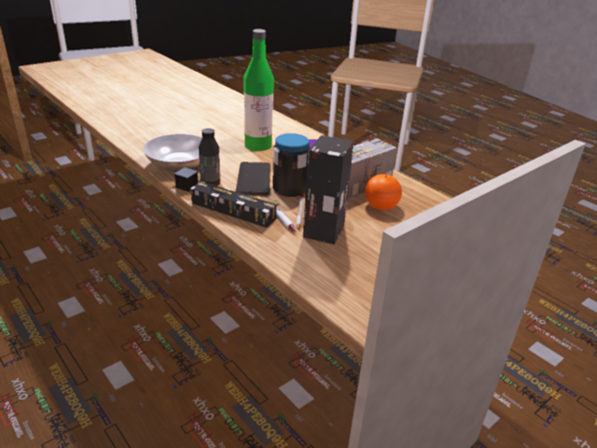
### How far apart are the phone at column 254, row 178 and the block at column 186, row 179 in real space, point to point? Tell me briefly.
Approximately 0.16 meters.

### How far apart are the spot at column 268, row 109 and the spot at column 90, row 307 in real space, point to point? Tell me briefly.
Approximately 0.99 meters.

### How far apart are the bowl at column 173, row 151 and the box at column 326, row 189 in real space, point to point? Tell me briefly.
Approximately 0.54 meters.

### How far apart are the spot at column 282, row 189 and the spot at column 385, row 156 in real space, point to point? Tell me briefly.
Approximately 0.26 meters.

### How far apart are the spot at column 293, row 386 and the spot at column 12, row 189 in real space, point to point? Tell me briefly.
Approximately 1.73 meters.

